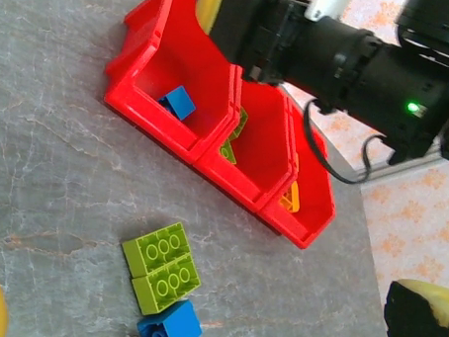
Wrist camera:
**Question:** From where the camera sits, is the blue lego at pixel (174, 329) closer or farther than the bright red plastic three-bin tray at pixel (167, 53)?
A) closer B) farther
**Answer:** A)

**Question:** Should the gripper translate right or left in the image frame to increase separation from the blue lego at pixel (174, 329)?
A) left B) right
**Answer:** B)

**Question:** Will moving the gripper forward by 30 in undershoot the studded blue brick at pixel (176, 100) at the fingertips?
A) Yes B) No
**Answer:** B)

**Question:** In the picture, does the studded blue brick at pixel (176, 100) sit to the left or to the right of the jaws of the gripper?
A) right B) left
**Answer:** B)

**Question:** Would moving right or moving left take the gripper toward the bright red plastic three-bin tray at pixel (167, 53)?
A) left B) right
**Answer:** A)

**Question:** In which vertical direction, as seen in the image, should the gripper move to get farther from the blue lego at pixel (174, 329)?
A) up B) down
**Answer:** A)

